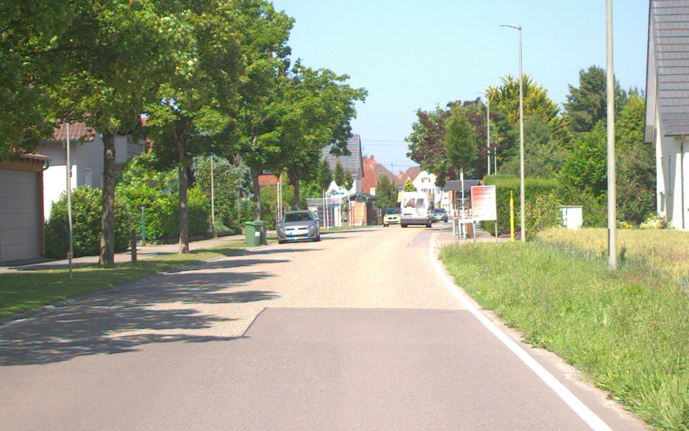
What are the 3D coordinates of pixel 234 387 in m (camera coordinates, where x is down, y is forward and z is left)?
(1.39, 13.98, 0.90)

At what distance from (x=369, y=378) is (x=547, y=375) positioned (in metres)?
1.58

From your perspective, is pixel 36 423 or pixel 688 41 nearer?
pixel 36 423

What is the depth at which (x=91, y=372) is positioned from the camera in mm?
15542

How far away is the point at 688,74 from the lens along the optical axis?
2514 inches

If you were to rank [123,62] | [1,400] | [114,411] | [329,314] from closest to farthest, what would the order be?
[114,411] < [1,400] < [329,314] < [123,62]

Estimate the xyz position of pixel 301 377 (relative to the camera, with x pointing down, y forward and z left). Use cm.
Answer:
(140, 1483, 38)

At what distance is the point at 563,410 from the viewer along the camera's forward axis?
12.5 m

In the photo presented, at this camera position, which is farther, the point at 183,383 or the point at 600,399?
the point at 183,383

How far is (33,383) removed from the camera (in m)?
14.7

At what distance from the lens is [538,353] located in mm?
17224

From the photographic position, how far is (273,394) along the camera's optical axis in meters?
13.5

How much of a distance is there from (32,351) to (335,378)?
476 cm

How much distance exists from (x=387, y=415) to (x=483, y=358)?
15.1 feet

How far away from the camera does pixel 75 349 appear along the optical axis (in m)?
18.3

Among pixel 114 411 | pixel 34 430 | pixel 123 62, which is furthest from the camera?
pixel 123 62

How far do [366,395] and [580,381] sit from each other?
210 centimetres

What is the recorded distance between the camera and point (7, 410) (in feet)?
42.4

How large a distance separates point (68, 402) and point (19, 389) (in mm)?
1203

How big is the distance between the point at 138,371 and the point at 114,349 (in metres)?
2.78

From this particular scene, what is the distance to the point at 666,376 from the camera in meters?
13.2

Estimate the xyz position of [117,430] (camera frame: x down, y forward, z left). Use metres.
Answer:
(1.44, 11.58, 1.54)

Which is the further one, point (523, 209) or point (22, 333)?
point (523, 209)
